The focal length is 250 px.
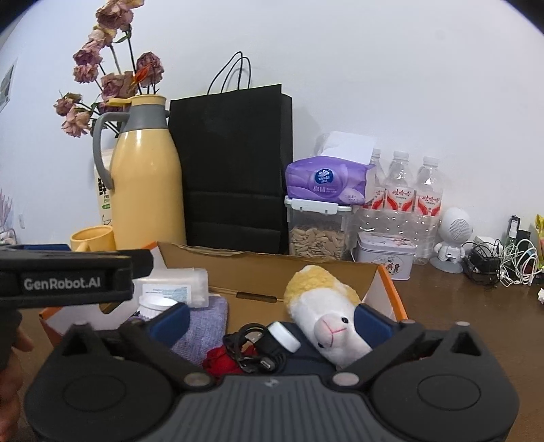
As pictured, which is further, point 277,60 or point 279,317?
point 277,60

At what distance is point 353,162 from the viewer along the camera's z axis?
0.38 meters

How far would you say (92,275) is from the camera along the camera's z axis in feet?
0.32

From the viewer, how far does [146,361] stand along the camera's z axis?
0.07m

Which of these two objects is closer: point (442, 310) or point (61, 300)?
point (61, 300)

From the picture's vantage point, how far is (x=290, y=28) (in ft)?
1.34

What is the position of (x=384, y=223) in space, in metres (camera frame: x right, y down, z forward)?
(0.222, -0.044, 0.471)

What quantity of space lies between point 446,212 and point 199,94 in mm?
622

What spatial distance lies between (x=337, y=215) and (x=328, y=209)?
19 mm

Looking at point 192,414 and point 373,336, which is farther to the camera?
point 373,336

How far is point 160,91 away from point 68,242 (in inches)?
30.10

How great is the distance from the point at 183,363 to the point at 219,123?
0.46m

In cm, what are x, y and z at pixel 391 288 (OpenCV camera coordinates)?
(12.3, 4.5, 23.9)

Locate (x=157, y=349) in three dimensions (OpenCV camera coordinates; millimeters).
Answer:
(-36, 32, 68)

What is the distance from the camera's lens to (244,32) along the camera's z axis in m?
0.43

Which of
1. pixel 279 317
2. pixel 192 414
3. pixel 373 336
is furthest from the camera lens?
pixel 279 317

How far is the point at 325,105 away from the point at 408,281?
386mm

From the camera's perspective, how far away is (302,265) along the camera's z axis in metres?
0.32

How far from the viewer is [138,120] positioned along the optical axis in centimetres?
33.4

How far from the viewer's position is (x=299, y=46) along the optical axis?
42.5 centimetres

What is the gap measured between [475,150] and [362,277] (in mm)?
429

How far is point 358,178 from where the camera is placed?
1.175ft

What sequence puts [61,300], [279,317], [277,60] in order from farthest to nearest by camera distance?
[277,60], [279,317], [61,300]
